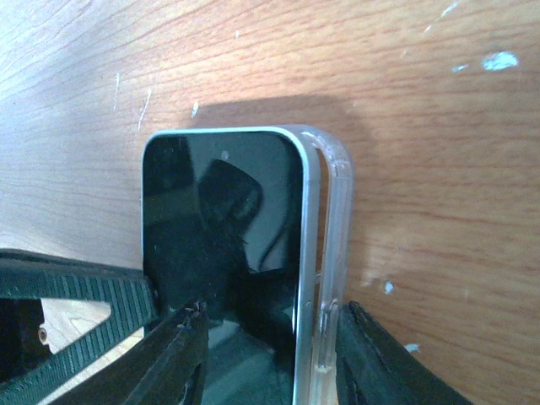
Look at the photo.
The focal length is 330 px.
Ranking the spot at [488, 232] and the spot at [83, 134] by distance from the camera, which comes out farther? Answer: The spot at [83, 134].
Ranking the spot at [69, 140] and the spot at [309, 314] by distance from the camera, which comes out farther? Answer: The spot at [69, 140].
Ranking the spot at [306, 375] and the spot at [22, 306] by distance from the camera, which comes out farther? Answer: The spot at [22, 306].
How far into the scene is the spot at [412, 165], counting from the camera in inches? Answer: ~3.3 inches.
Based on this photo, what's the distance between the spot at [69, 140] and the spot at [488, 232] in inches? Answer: ~9.2 inches.
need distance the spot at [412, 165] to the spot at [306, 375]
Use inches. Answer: ~2.5 inches.
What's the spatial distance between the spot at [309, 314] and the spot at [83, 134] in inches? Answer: ~7.2 inches.
